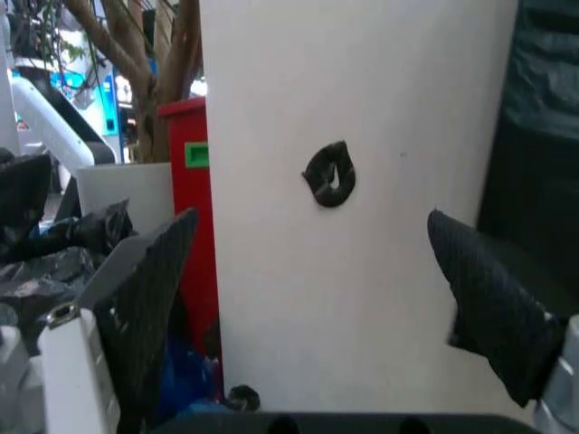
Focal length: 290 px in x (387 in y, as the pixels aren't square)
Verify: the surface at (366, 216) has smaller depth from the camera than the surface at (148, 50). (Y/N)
Y
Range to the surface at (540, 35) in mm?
310
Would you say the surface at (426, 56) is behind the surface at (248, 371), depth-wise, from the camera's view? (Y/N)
N
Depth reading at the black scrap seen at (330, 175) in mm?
401
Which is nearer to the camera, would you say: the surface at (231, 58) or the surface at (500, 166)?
surface at (500, 166)
